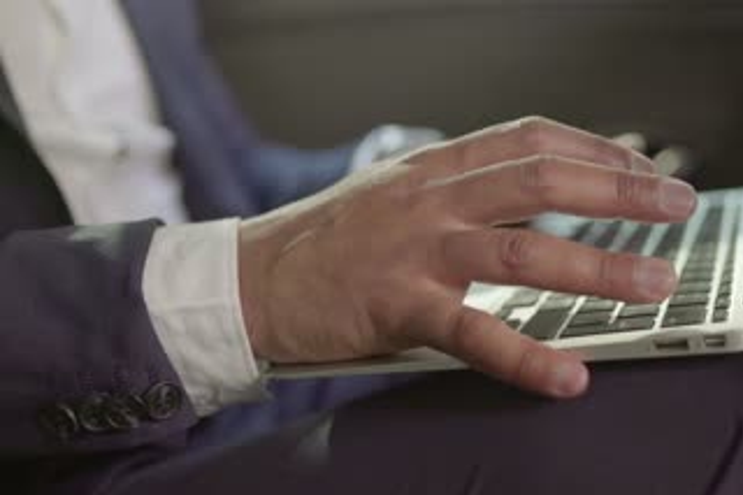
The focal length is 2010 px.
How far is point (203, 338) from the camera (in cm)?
86.1
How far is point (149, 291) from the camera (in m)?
0.85
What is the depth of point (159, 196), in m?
1.10
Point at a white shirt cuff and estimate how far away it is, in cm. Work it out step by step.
Pixel: (203, 312)
Opposite edges: (182, 224), (224, 405)
Apparent size = sqrt((224 - 182)**2 + (405 - 224)**2) = 186 px
True size ~ 8.0 cm
Depth = focal length * true size / apparent size = 2010 * 8.0 / 186 = 86.5 cm
